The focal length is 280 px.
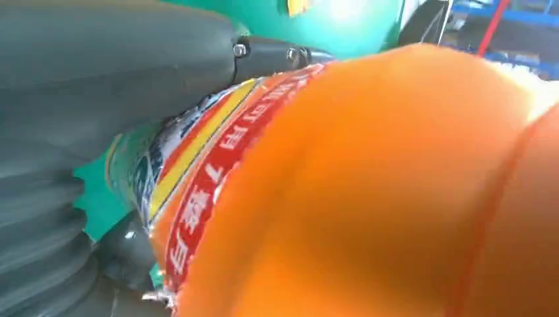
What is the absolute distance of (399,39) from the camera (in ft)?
2.356

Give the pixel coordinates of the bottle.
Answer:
(369, 198)

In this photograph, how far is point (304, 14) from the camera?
1.390 ft

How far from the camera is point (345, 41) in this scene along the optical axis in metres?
0.552

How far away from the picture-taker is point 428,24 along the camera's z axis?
0.713 m

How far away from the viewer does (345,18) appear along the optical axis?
1.684ft
